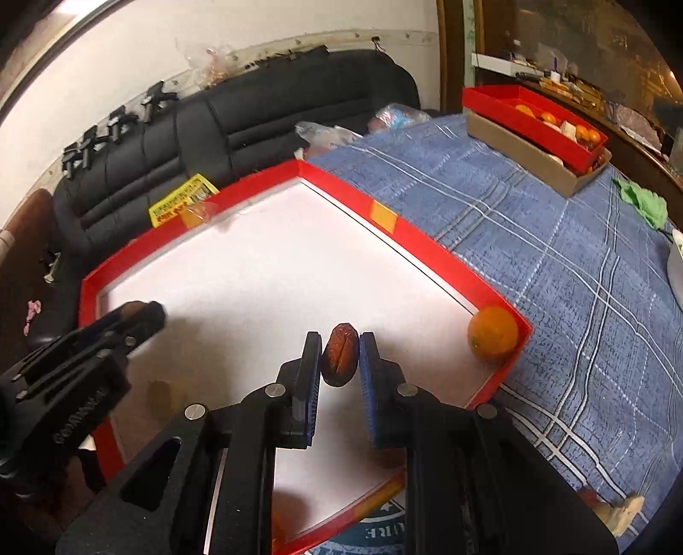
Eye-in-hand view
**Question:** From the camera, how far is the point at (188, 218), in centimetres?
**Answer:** Estimated at 21.6 cm.

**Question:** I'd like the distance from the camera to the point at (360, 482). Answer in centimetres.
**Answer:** It's roughly 10.3 cm from the lens.

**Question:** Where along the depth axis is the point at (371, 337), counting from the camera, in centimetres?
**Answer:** Roughly 11.5 cm.

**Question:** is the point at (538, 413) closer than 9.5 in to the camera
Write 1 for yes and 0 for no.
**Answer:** 1

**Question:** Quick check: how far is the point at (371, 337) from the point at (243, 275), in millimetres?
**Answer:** Estimated: 120 mm.

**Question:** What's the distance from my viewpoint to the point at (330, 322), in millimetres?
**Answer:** About 164 mm from the camera.

